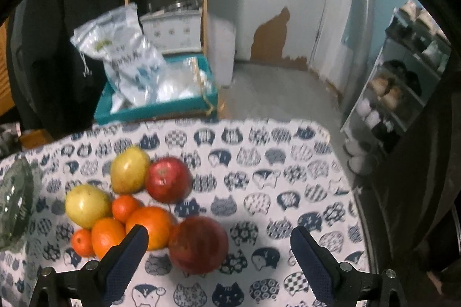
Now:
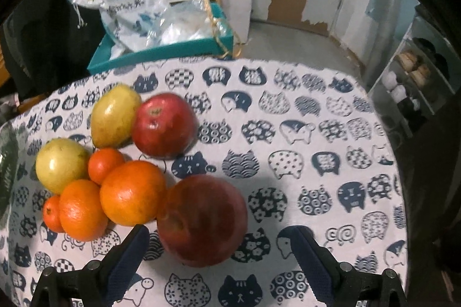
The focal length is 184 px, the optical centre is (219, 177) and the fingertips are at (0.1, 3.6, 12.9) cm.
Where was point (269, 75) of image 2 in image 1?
[244, 133]
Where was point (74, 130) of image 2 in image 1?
[91, 175]
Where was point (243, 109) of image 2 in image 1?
[224, 164]
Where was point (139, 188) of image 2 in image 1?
[156, 225]
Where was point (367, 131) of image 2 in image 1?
[325, 169]
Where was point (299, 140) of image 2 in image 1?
[267, 185]
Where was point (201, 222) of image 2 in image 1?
[198, 245]
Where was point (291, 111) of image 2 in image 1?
[261, 162]
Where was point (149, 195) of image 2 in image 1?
[163, 230]
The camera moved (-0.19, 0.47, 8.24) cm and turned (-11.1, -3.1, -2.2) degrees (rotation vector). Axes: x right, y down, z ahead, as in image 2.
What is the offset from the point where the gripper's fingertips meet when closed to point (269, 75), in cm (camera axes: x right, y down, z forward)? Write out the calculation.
In image 1: (244, 133)
Lens distortion: too large to triangulate
Depth ≈ 22.5 cm
Right of the camera ≈ 7.1 cm
Down from the camera ≈ -14.6 cm
From the fingertips = (right, down, depth) − fingertips = (7.1, -14.6, 22.5) − (0.1, 3.6, 12.9) = (7.0, -18.2, 9.6) cm
Between the fingers? no
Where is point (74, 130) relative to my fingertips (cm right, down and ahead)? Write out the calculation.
In image 1: (91, 175)
Lens distortion: too large to triangulate
Depth ≈ 21.0 cm
Right of the camera ≈ -22.2 cm
Down from the camera ≈ -7.3 cm
From the fingertips = (right, down, depth) − fingertips = (-22.2, -7.3, 21.0) − (0.1, 3.6, 12.9) = (-22.3, -10.9, 8.1) cm
Between the fingers? no
